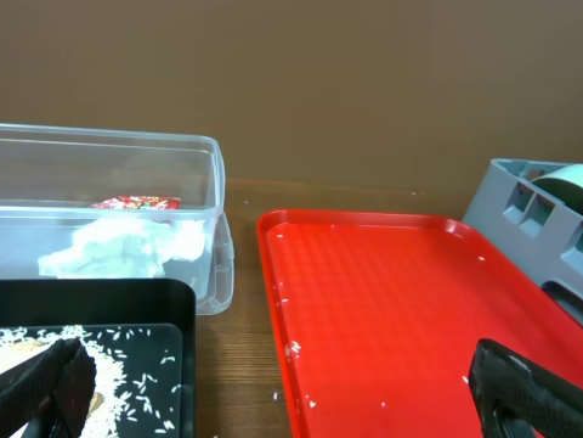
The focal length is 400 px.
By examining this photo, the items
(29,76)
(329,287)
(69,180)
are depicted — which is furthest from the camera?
(29,76)

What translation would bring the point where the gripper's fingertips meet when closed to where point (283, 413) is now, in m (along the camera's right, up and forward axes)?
(-0.002, -0.103, 0.183)

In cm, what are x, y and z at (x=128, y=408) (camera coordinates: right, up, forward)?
(-11.1, -12.8, 26.2)

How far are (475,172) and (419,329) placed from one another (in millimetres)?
400

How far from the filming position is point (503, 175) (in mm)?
517

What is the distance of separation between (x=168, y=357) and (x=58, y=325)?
9.6cm

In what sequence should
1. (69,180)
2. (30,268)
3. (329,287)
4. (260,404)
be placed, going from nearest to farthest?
(260,404), (30,268), (329,287), (69,180)

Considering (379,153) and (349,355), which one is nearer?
(349,355)

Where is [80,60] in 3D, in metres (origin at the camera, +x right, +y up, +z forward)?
(-0.280, 0.211, 0.514)

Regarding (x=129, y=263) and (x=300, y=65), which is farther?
(x=300, y=65)

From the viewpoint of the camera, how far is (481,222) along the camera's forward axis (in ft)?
1.787

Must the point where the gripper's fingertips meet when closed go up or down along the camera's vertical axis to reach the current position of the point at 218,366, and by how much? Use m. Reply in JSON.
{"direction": "down", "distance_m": 0.081}

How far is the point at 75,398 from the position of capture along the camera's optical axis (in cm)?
8.7

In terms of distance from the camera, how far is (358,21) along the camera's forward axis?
530 mm

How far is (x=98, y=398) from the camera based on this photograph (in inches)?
10.43

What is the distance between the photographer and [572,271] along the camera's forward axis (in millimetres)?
408

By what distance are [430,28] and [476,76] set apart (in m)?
0.105

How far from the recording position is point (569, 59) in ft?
1.934

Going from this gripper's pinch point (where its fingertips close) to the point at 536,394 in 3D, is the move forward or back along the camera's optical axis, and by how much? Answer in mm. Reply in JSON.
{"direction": "back", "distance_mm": 23}

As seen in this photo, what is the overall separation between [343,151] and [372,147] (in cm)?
4.7

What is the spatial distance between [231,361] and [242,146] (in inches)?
14.49

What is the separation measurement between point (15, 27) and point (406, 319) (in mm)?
580

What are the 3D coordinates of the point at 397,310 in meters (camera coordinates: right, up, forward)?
(0.104, -0.090, 0.387)

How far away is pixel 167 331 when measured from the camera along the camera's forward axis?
12.76 inches

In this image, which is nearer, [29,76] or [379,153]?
[29,76]

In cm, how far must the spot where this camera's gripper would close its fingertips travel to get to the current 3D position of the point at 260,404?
21.2

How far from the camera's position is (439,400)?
11.81 inches
